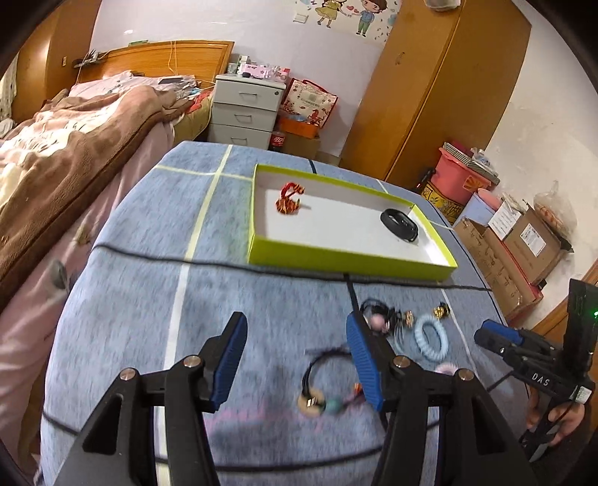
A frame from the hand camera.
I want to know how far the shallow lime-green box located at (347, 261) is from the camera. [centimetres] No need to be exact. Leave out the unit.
22
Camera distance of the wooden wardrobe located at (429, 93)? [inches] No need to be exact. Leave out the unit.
29
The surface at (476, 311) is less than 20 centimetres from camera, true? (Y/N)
N
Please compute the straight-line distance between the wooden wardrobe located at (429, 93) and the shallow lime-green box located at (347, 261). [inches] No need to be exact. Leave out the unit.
43
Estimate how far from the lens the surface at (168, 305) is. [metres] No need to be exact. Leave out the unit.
0.15
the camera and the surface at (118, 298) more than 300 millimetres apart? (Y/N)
N
